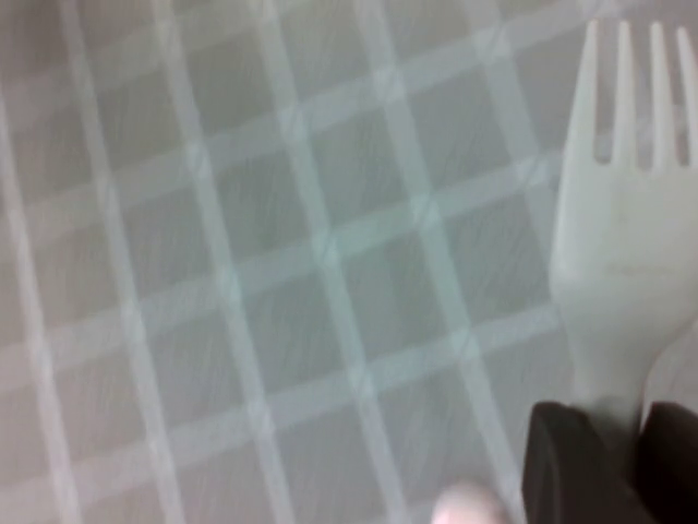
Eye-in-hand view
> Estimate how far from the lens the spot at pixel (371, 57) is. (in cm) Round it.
27 centimetres
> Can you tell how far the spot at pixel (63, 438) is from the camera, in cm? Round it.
27 centimetres
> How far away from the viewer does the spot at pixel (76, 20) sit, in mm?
289 millimetres
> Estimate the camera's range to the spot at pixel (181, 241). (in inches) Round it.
11 inches
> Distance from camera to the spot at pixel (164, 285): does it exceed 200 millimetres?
yes
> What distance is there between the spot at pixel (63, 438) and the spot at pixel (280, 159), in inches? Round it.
6 inches
